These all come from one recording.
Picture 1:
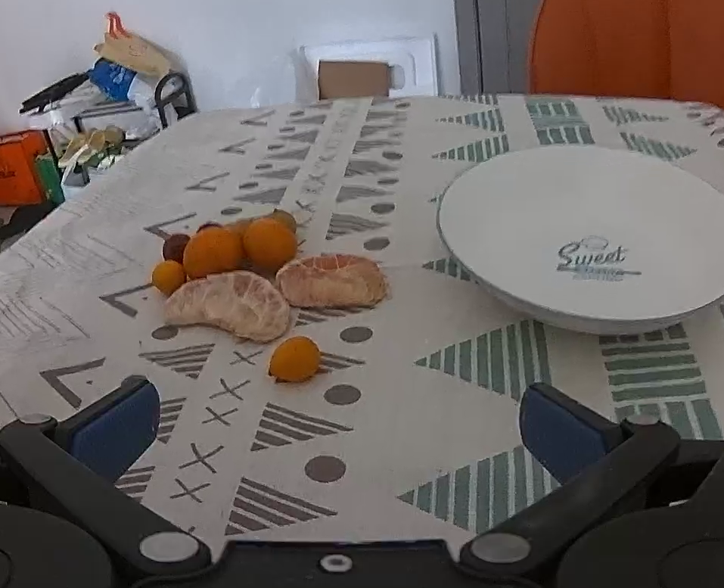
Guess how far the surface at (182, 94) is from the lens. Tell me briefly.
Roughly 76.0 inches from the viewpoint.
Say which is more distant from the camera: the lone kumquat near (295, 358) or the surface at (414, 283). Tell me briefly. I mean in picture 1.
It's the surface at (414, 283).
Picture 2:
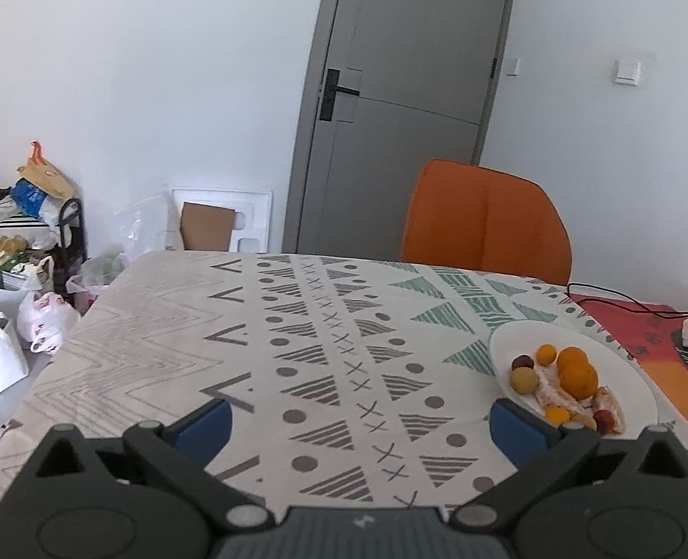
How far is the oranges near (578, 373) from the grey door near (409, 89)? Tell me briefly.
roughly 62.8 inches
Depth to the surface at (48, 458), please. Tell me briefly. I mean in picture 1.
It's roughly 2.9 inches from the lens.
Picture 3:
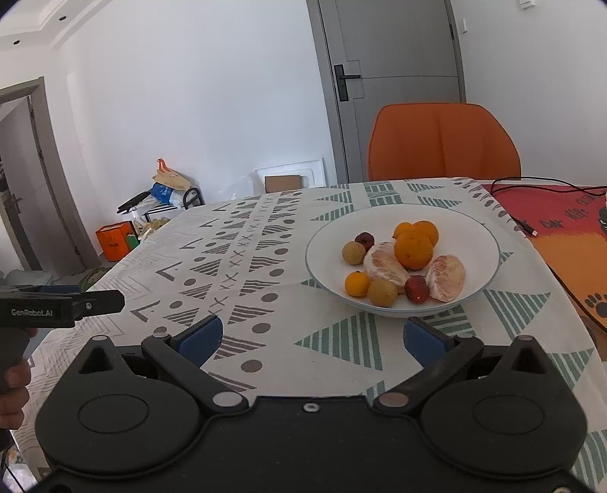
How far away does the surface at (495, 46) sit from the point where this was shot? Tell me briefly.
32.9 inches, roughly.
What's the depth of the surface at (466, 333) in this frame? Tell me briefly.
Close to 8.3 inches.
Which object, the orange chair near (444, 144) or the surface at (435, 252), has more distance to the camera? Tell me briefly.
The orange chair near (444, 144) is the more distant one.
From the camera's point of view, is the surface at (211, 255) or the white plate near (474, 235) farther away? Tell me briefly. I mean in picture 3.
The farther one is the surface at (211, 255).
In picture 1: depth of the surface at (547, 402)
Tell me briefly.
Around 4.8 inches.
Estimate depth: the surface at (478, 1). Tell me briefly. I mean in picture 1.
Roughly 62.2 inches.
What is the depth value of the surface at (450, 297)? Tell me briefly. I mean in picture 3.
It's roughly 9.3 inches from the lens.
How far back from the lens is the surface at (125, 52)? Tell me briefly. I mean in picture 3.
The depth is 55.4 inches.
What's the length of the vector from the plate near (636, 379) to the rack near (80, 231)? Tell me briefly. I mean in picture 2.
That's roughly 79.5 inches.
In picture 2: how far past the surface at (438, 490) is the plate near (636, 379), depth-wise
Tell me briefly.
By about 3.9 inches.
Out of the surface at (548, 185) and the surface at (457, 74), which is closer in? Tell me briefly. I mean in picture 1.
the surface at (548, 185)
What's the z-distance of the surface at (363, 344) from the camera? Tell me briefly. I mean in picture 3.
I'd say 9.0 inches.
